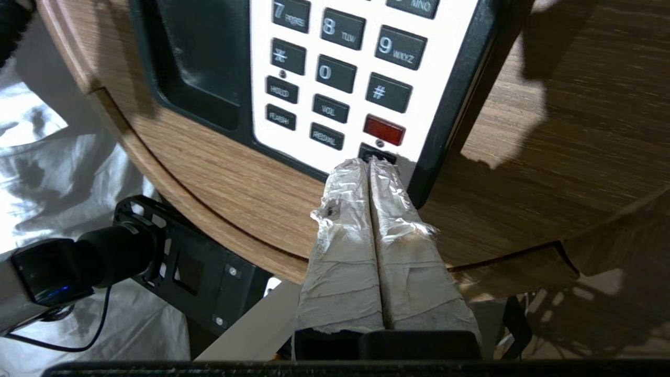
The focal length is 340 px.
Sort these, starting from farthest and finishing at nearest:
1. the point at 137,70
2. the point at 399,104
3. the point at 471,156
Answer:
the point at 137,70 → the point at 471,156 → the point at 399,104

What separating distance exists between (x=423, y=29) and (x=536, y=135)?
2.64 inches

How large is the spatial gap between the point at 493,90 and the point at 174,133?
195mm

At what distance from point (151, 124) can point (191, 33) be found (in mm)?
114

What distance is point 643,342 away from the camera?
697mm

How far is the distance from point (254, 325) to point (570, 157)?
0.333 meters

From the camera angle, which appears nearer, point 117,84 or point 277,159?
point 277,159

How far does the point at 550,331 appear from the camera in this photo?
79.2 cm

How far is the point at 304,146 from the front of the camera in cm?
13.6

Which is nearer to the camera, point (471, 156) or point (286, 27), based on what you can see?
point (286, 27)

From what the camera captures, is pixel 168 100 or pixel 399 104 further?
pixel 168 100

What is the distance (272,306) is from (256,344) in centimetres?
5.0

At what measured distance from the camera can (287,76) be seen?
0.393 ft

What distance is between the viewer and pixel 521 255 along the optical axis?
15.2cm

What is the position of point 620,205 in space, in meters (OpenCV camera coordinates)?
(0.106, 0.006, 0.124)

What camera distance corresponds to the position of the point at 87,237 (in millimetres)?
470

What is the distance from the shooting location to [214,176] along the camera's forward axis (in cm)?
22.4

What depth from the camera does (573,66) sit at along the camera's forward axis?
0.367 feet

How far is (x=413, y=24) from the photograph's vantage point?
0.092 meters

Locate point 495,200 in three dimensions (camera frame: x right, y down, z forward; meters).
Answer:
(0.069, 0.005, 0.146)

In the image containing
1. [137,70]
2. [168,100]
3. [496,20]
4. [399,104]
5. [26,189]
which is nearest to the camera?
[496,20]

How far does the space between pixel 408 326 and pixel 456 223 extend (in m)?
0.101

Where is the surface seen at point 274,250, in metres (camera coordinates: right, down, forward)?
(-0.042, 0.041, 0.226)
